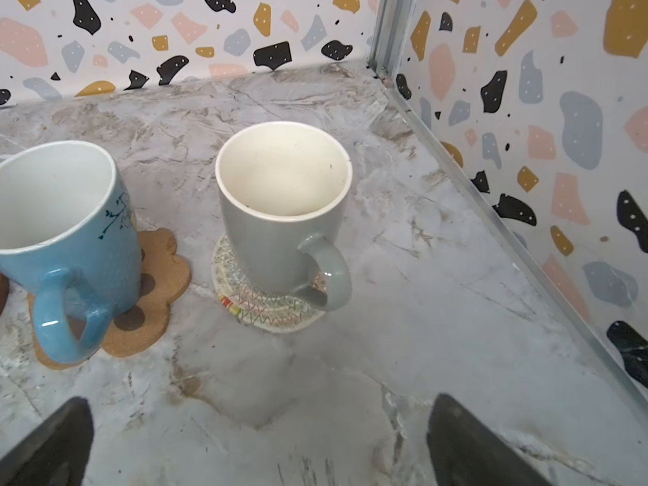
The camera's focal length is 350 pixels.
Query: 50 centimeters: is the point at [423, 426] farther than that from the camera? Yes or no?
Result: No.
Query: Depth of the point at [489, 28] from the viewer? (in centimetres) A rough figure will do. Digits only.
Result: 38
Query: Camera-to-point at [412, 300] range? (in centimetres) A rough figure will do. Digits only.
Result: 29
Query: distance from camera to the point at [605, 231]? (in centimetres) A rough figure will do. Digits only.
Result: 32
